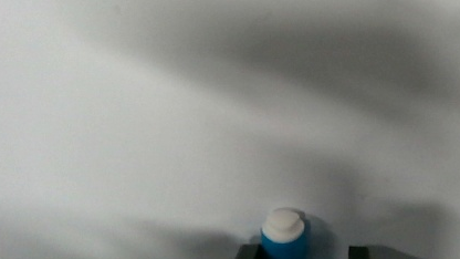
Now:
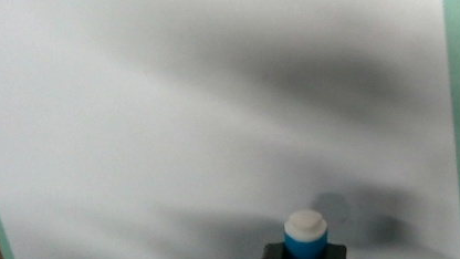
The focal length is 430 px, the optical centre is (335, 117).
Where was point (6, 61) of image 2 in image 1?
out of view
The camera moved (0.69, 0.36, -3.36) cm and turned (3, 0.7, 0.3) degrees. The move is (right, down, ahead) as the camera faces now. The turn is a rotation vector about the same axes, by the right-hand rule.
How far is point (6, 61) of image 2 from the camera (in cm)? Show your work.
Match in image 1: out of view, so can't triangulate
Depth by eye ≈ 18.0 cm
